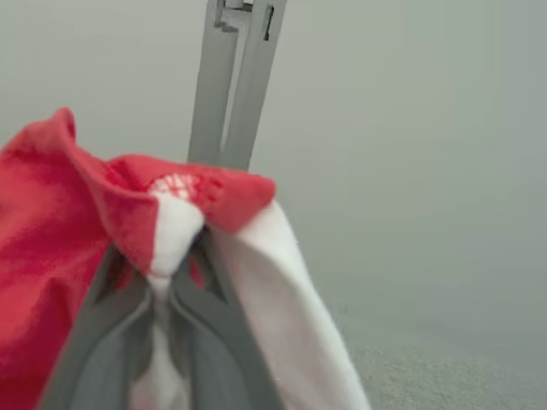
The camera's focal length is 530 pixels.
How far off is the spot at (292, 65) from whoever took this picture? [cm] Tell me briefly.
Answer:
56 centimeters or so.
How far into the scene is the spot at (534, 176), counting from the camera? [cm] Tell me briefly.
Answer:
It's 58 centimeters away.
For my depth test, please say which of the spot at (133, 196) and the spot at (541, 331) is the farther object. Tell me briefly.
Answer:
The farther one is the spot at (541, 331).
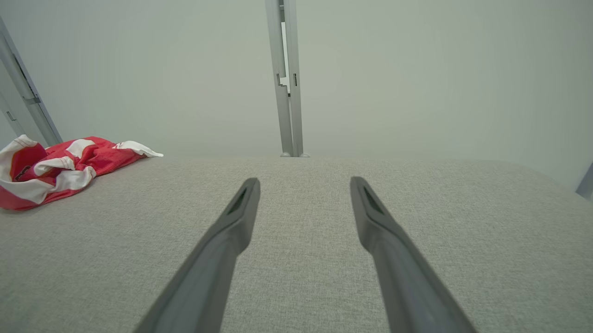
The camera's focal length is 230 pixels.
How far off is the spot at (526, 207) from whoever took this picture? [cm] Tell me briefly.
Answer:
29 centimeters or so.
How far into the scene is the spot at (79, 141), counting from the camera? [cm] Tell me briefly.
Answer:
It's 47 centimeters away.
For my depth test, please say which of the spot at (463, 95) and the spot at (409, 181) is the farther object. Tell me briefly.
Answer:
The farther one is the spot at (463, 95).
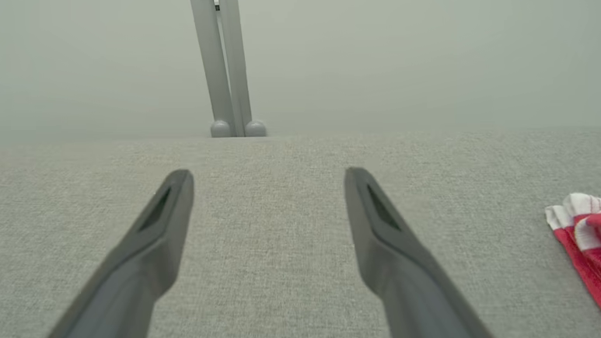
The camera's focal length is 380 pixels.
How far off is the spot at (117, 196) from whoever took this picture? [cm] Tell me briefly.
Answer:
32 centimeters or so.
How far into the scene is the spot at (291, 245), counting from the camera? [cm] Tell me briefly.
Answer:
It's 26 centimeters away.
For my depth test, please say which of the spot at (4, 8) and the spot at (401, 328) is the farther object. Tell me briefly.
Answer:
The farther one is the spot at (4, 8).
